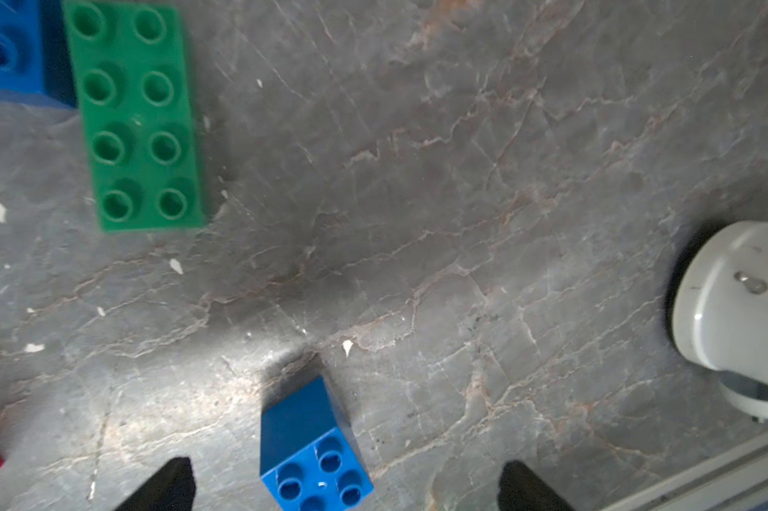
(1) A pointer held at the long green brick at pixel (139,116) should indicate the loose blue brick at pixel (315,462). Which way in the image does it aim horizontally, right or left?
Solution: right
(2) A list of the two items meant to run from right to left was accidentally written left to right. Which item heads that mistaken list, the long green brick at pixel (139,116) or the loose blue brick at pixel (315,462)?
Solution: the long green brick
